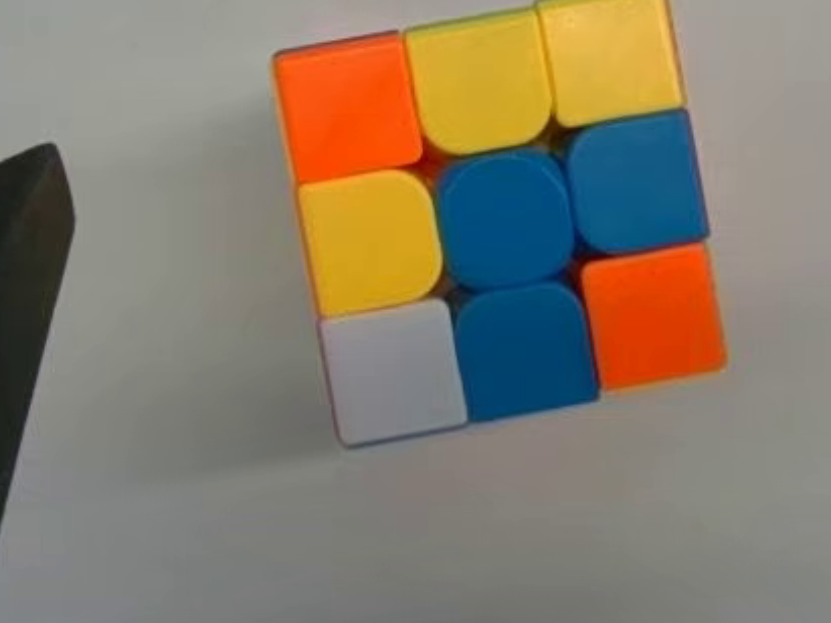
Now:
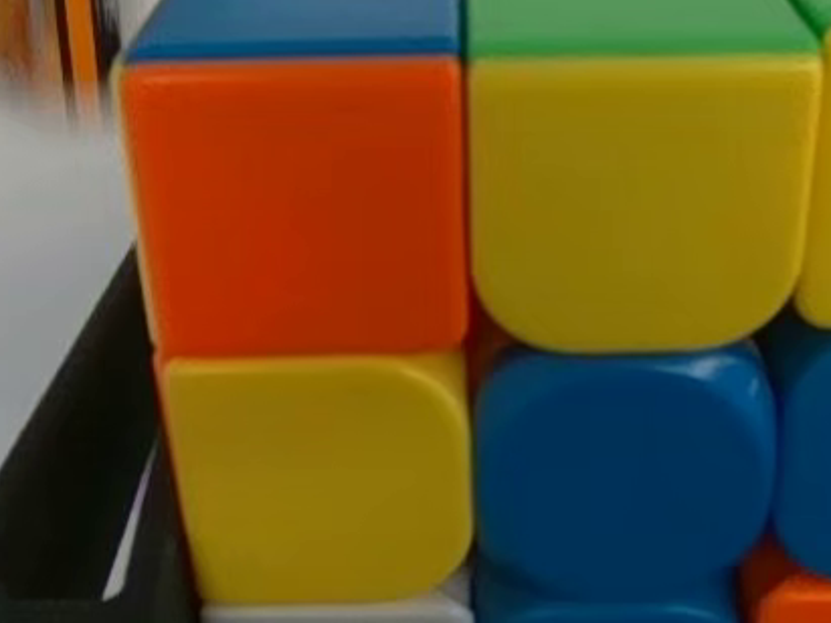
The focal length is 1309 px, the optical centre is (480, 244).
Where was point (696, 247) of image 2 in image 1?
moved
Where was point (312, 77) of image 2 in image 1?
moved
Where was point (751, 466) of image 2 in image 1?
on the gripper
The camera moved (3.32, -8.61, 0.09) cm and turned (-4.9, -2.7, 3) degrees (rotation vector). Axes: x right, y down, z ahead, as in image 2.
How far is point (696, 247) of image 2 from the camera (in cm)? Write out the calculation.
Match in image 1: it moved, so can't triangulate
Depth by eye ~ 7.6 cm
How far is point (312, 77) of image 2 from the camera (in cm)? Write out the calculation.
Match in image 1: it moved, so can't triangulate
Depth by eye ~ 7.0 cm
